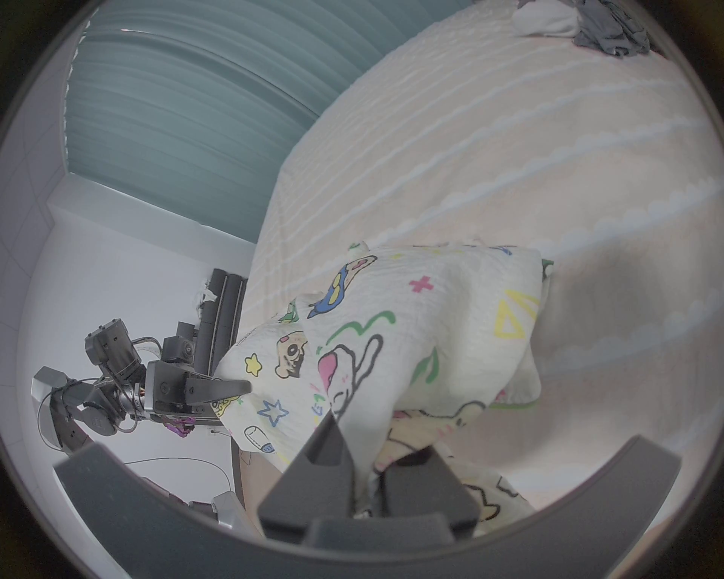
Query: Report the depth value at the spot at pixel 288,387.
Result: ~16.0cm
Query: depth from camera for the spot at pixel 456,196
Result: ~17.1cm
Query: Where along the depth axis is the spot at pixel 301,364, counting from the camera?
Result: ~15.4cm
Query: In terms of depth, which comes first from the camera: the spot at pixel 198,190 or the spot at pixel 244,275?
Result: The spot at pixel 198,190
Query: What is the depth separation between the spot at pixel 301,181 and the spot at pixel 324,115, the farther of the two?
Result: ~22.3cm
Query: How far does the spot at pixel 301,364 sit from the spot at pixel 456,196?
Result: ~21.3cm
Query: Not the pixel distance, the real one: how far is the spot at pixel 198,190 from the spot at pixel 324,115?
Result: ~147.4cm
